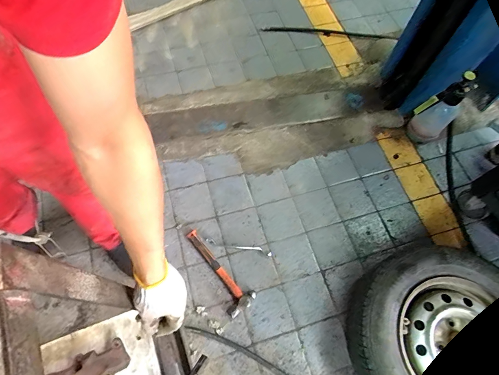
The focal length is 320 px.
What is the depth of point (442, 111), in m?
1.21
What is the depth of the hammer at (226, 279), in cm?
110.4
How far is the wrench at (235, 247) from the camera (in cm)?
115.6
